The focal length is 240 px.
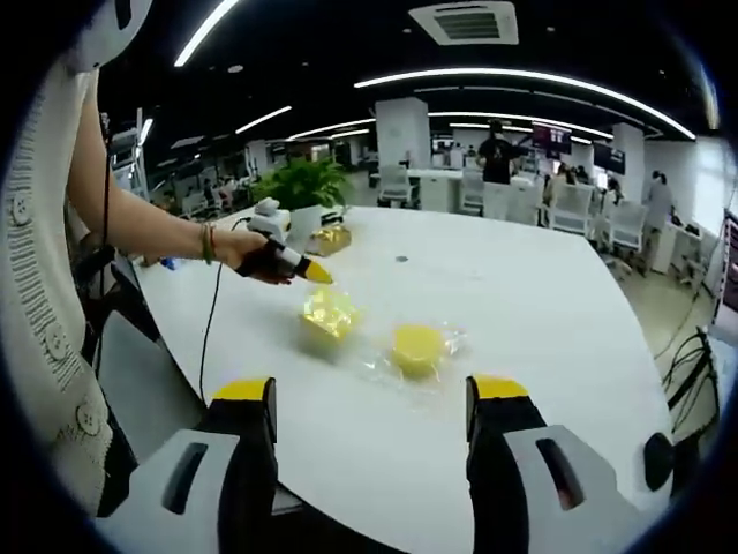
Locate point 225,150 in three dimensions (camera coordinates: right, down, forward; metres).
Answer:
(-3.283, -2.794, 4.285)

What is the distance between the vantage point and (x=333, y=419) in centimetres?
27.9

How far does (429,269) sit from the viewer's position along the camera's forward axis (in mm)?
631

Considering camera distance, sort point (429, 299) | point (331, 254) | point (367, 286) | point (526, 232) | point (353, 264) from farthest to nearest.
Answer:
point (526, 232)
point (331, 254)
point (353, 264)
point (367, 286)
point (429, 299)

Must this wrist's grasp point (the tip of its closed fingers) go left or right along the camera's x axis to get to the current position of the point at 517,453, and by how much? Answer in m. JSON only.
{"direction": "right", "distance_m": 0.028}

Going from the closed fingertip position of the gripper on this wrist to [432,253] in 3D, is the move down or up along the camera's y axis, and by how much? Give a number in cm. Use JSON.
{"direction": "up", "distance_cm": 11.9}

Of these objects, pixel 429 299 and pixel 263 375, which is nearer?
pixel 263 375

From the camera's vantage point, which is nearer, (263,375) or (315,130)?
(263,375)

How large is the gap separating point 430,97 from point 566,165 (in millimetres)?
4063

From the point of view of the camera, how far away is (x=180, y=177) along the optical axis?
12.693ft

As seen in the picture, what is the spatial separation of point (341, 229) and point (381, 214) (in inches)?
17.73

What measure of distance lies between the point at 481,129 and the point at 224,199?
616.1 cm

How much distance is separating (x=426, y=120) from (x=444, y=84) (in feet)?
3.677

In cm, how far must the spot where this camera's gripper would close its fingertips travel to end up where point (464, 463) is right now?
20.3

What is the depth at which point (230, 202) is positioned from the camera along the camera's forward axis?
4537 mm

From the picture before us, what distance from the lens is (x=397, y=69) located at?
3076 mm

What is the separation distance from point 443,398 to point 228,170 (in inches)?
231.95

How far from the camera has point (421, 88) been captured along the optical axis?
4146mm

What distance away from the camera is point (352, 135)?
197.08 inches

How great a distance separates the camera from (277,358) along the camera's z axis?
0.385m

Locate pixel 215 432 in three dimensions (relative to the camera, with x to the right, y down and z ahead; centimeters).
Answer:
(-5.3, 5.4, 5.7)

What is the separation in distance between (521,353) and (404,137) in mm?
5669

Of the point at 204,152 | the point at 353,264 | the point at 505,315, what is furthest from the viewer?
the point at 204,152

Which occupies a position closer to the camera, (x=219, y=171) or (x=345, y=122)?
(x=219, y=171)

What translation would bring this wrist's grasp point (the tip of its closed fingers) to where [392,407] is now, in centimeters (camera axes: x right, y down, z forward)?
(1.8, 12.3, 16.2)

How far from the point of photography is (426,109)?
4810 mm

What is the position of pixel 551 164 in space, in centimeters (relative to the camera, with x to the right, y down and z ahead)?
(243.7, -147.6, 236.3)
